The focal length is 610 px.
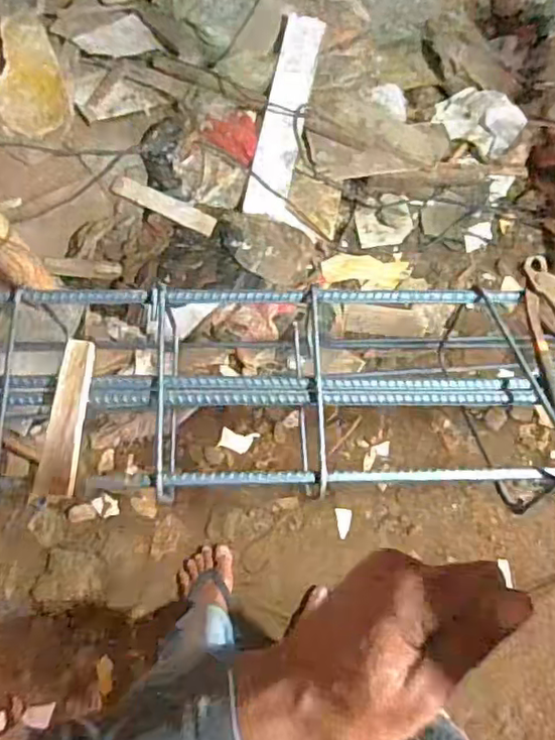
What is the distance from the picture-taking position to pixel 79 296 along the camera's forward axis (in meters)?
1.51

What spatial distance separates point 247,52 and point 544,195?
85.2cm

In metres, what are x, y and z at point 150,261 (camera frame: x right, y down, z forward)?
(-0.297, -0.255, 1.423)

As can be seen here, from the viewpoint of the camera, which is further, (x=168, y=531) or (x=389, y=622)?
(x=168, y=531)

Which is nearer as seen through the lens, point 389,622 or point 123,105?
point 389,622

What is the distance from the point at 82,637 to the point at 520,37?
1906mm

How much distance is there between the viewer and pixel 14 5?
1.53 meters

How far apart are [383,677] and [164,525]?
1127 millimetres

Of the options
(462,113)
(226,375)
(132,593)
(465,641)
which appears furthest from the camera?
(462,113)

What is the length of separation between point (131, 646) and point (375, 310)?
0.90 meters

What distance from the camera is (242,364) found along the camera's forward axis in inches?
56.95

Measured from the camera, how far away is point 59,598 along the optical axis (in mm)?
1322

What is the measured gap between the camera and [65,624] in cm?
130.6

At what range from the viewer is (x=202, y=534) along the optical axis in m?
1.37

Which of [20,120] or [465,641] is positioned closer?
[465,641]

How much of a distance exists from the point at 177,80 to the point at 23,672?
1.37 meters

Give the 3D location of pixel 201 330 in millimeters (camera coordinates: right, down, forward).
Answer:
(-177, -95, 1435)

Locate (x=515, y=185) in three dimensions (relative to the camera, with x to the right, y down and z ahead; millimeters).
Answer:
(626, -487, 1574)

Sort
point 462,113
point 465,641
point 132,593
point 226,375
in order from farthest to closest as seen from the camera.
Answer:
1. point 462,113
2. point 226,375
3. point 132,593
4. point 465,641

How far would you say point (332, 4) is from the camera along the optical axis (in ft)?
5.52

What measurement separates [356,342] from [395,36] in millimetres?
924

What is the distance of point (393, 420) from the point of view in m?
1.38

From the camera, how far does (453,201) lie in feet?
5.03
